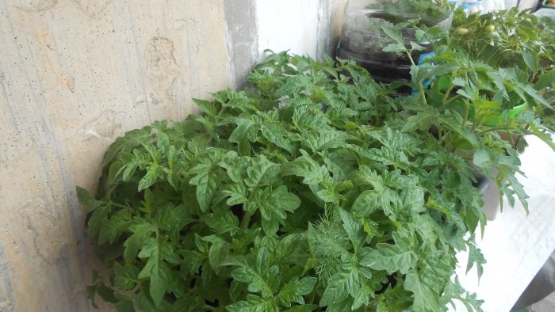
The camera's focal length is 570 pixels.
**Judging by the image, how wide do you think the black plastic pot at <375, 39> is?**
I'd estimate 15.9 centimeters.

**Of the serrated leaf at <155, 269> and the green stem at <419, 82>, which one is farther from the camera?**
Probably the green stem.

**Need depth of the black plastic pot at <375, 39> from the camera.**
Maybe 98.8 centimeters.

